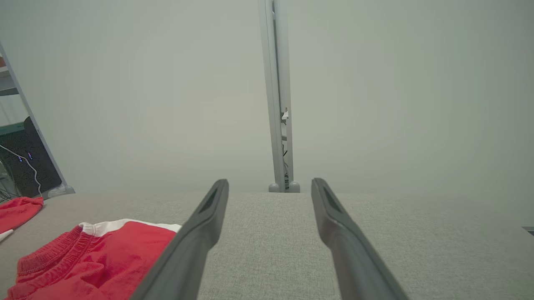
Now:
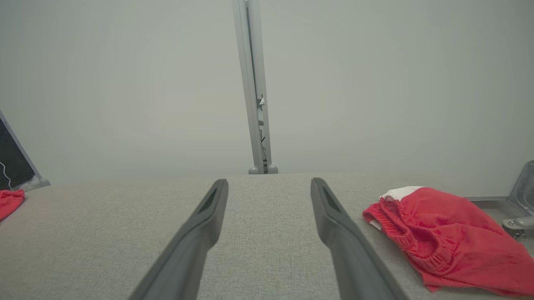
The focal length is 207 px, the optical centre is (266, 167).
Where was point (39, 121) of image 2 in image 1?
[68, 130]
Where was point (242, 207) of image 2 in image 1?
[262, 231]
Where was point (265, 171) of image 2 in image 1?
[286, 187]
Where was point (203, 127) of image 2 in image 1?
[224, 140]
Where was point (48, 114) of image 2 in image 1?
[77, 124]
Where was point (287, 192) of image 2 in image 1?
[314, 215]
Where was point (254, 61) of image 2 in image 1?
[279, 73]
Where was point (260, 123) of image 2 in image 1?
[283, 138]
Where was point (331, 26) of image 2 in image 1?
[362, 35]
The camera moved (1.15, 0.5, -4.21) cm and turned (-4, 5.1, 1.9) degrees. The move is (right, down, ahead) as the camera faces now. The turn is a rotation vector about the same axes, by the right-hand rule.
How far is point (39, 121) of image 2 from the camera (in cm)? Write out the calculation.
Match in image 1: (68, 130)
Lens distortion: too large to triangulate
Estimated depth ≈ 75.6 cm
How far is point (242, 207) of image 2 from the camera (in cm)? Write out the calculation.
Match in image 1: (262, 231)
Lens distortion: small
With the camera's turn undone = (262, 231) rotated by (4, -5.1, -1.9) degrees = (246, 216)
Shift in y = 216 - 207 = 9 px, too small to triangulate
Estimated depth ≈ 35.7 cm
